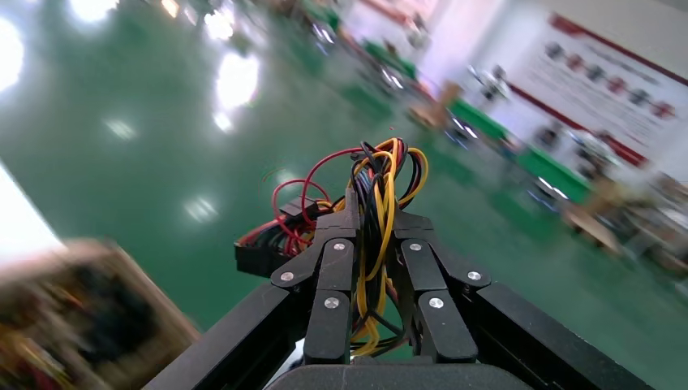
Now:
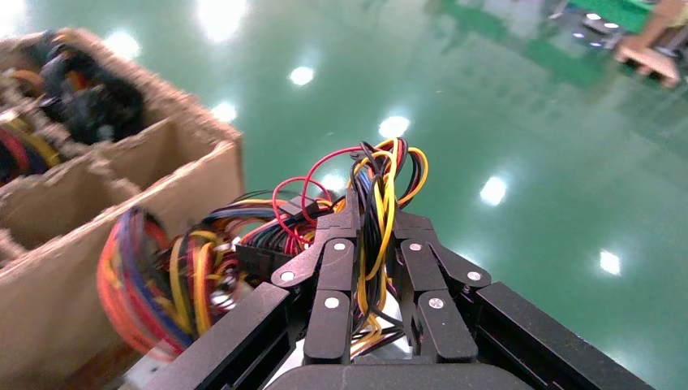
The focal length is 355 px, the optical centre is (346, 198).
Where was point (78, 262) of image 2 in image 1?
out of view
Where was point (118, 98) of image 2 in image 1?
[135, 309]
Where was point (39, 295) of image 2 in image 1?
out of view
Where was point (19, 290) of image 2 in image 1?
out of view
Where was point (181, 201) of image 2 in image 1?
out of view
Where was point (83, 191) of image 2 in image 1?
out of view
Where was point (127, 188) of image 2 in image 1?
out of view
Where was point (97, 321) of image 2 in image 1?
out of view
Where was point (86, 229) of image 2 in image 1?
out of view
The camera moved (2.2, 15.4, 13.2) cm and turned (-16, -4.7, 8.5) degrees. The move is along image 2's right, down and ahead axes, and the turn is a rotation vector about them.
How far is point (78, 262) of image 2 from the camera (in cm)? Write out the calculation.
In image 1: out of view, so can't triangulate
Depth ≈ 26.0 cm
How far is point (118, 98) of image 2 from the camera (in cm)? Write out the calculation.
In image 1: (135, 309)
Lens distortion: small
With the camera's turn undone = (135, 309) rotated by (16, 4.7, -8.5) degrees = (192, 229)
Parallax in y = 229 - 98 = 131 px
Pixels from centre = 229 - 198 = 31 px
Depth = (focal length · move down - pixels from centre · move ahead) / parallax = (355 · 15.4 - 31 · 13.2) / 131 = (5467 - 409.2) / 131 = 5057.8 / 131 = 38.6 cm
